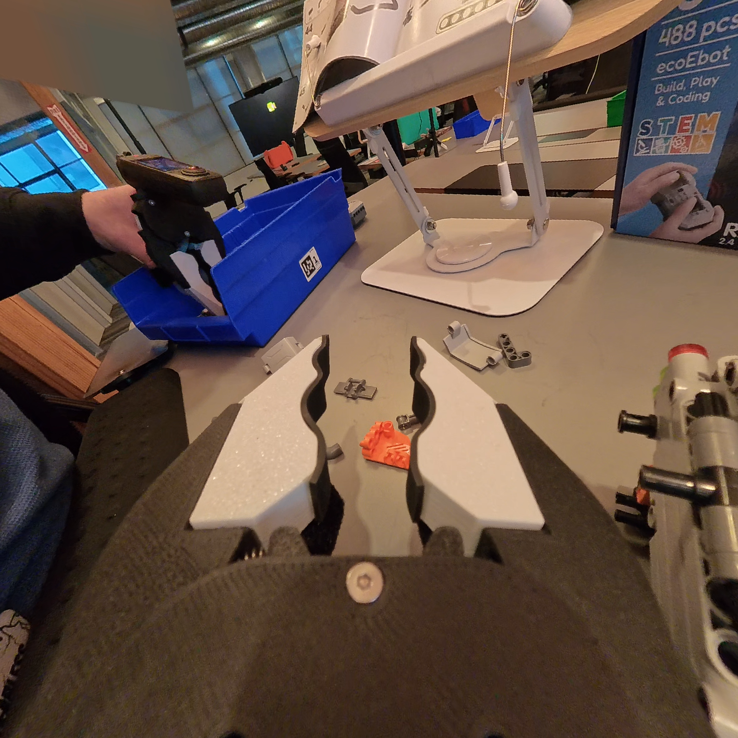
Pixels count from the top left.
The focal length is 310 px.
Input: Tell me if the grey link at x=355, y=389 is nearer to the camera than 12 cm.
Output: no
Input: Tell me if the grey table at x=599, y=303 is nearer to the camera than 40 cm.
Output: yes
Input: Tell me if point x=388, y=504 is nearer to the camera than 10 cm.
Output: no
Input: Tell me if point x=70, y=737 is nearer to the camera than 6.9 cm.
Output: yes
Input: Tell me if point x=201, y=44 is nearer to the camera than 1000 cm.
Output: yes
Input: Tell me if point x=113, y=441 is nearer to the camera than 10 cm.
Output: no
